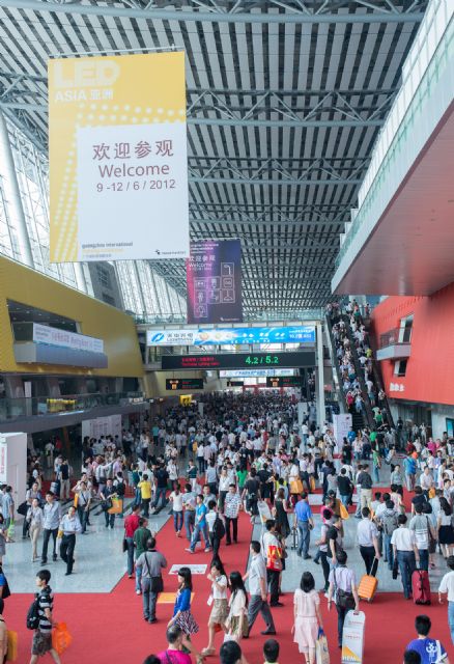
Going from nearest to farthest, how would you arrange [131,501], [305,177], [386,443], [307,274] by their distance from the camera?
[131,501]
[386,443]
[305,177]
[307,274]

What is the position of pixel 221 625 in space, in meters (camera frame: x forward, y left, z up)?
(6.79, 0.06, -3.20)

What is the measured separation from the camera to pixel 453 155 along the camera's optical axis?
9.37m

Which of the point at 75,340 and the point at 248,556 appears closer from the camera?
the point at 248,556

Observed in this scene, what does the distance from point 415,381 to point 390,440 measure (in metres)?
3.40

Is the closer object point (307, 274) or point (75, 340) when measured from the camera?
point (75, 340)

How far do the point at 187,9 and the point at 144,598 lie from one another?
57.4 ft

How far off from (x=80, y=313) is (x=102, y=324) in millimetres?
3522

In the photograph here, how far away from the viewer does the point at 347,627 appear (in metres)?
6.20

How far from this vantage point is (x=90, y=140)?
9.52 meters

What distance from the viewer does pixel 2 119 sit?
25.9m

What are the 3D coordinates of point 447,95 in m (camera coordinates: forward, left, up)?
(7.89, -2.80, 3.00)

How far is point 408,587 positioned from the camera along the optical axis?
8.44 metres

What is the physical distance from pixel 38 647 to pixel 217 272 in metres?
15.3

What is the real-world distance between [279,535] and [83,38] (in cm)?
1960

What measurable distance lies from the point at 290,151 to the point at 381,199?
63.1 ft

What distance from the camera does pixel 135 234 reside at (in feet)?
31.1

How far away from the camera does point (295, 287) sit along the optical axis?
6812cm

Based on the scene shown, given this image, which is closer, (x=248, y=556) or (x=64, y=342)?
(x=248, y=556)

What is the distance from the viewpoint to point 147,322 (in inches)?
1567

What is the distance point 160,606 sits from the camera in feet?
27.7

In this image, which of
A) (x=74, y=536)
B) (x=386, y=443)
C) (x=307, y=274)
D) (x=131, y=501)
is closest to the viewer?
(x=74, y=536)

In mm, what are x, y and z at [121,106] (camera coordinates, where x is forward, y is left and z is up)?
(9461, 1603, 3434)
